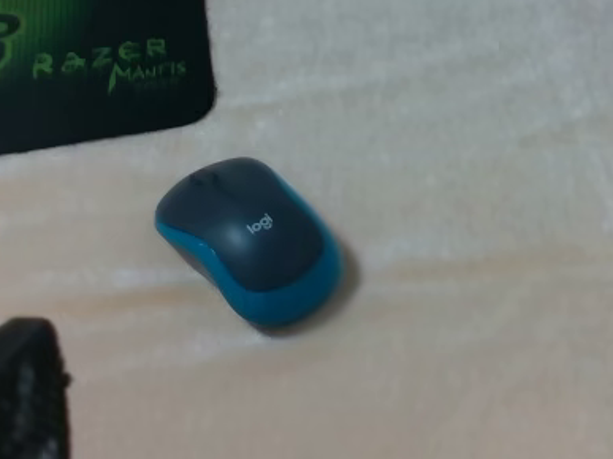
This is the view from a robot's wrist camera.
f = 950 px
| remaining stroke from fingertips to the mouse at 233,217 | 10in |
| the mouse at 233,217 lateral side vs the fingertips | left |
